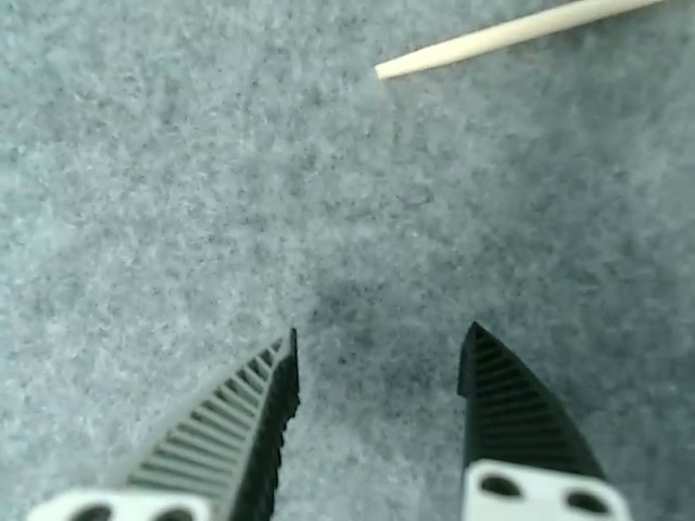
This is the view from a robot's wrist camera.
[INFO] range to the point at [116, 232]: 15 centimeters
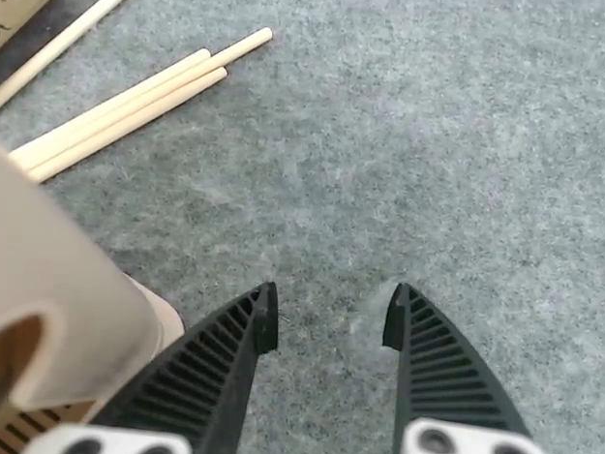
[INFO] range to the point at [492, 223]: 20 centimeters
